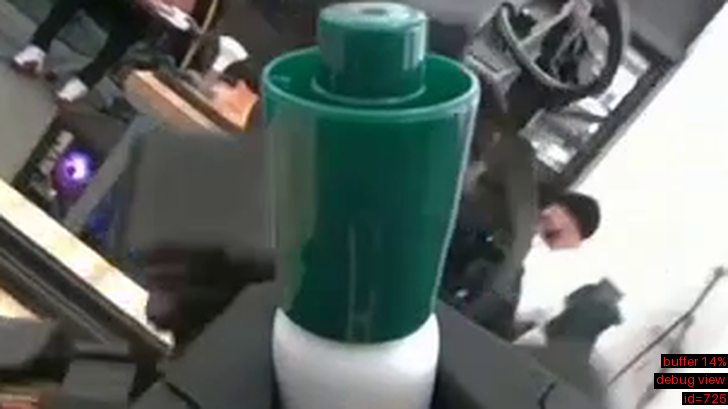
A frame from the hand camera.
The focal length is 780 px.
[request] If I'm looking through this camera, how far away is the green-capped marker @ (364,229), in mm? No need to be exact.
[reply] Approx. 69 millimetres.
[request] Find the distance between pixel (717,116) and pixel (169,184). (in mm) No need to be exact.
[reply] Approx. 4317 millimetres.
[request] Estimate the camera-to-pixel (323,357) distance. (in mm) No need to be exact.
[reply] Approx. 75 millimetres.
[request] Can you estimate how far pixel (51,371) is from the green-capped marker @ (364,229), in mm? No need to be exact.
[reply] Approx. 182 millimetres.
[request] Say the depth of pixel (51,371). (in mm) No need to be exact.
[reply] Approx. 219 millimetres.
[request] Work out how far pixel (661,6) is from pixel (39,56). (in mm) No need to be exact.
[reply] Approx. 3332 millimetres.
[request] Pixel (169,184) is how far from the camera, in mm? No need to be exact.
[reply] Approx. 188 millimetres.
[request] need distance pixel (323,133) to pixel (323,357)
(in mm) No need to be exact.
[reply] Approx. 23 millimetres.
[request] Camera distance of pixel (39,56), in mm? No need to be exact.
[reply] Approx. 4167 millimetres.
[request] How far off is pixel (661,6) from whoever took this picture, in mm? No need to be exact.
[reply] Approx. 4159 millimetres.
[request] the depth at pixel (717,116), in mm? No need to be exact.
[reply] Approx. 4094 millimetres.
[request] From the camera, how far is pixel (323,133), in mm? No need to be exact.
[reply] Approx. 64 millimetres.
